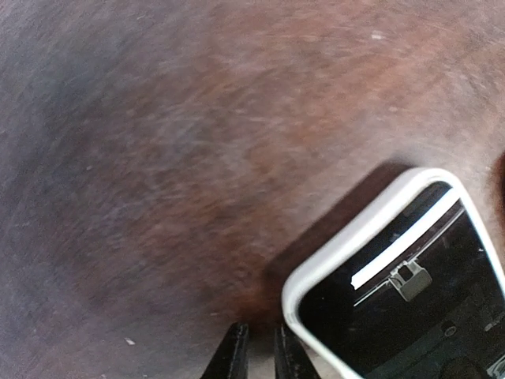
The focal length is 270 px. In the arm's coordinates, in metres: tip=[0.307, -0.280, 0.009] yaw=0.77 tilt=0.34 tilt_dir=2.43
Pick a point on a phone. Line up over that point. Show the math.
Phone: at (398, 298)
Going straight down, the gripper lands at: (262, 333)
Error right in the picture ≈ 0.048 m
Error up in the picture ≈ 0.019 m
Picture right, in the arm's axes = (cos(yaw), sin(yaw)) = (cos(0.77), sin(0.77)) = (0.718, 0.696)
Picture up, in the arm's axes = (-sin(yaw), cos(yaw)) = (-0.696, 0.718)
Move = error right × picture right + error up × picture up = 0.048 × (0.718, 0.696) + 0.019 × (-0.696, 0.718) = (0.021, 0.047) m
Target = tip + move = (0.307, -0.280) + (0.021, 0.047) = (0.328, -0.233) m
Length of the move = √(0.021² + 0.047²) = 0.051 m
Lined up already (within 0.02 m)? 0.051 ≥ 0.02, so no
